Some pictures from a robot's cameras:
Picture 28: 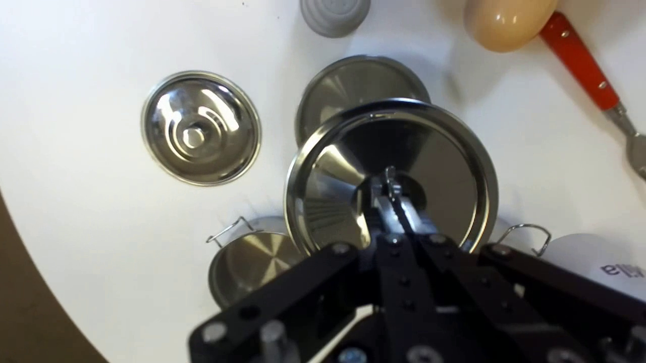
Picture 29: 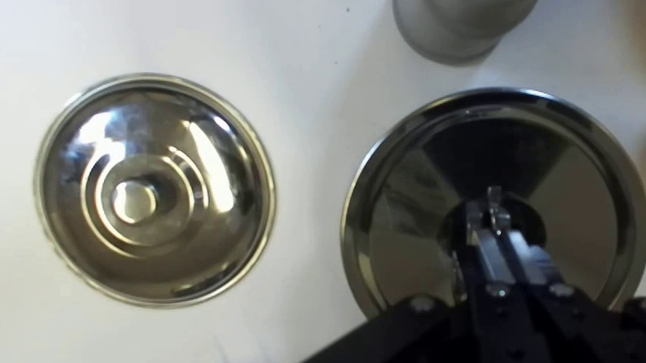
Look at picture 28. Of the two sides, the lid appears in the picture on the left.
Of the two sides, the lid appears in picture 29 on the left.
